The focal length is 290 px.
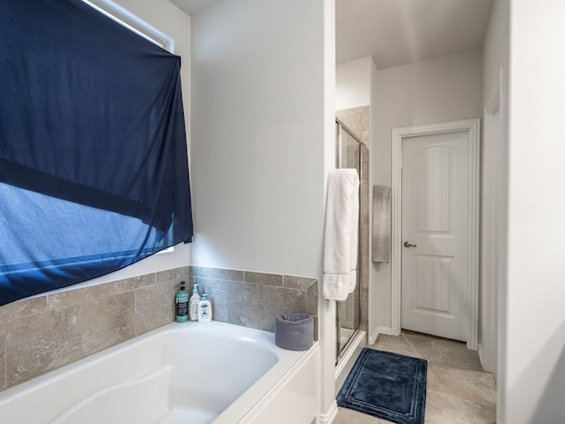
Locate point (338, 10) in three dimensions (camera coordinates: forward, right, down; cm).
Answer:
(219, 43, -155)

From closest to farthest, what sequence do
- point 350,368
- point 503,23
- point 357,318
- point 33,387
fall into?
point 33,387, point 503,23, point 350,368, point 357,318

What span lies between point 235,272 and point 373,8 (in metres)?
2.19

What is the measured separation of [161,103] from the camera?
1.81m

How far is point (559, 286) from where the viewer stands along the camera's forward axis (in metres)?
1.37

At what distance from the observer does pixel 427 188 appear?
287 cm

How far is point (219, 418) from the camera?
1044 mm

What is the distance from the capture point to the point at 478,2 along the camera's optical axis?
6.64 ft

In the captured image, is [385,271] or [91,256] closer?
[91,256]

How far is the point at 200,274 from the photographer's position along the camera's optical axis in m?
2.05

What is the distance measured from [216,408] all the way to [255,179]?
4.38 ft

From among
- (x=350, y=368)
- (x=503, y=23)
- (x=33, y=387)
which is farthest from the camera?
(x=350, y=368)

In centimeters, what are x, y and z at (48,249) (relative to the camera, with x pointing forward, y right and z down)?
(132, -103, 17)

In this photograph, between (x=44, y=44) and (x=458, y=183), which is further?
(x=458, y=183)

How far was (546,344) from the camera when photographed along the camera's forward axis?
139 centimetres

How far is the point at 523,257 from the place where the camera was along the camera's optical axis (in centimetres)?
143

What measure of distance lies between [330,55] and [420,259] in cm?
221

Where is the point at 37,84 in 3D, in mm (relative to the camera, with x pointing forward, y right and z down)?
(1270, -1035, -538)

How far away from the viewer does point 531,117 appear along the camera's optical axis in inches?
55.9

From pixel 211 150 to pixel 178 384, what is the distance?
1459mm

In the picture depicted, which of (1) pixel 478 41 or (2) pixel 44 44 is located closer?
(2) pixel 44 44

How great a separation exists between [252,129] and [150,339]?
54.6 inches

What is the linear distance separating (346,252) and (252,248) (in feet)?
2.02
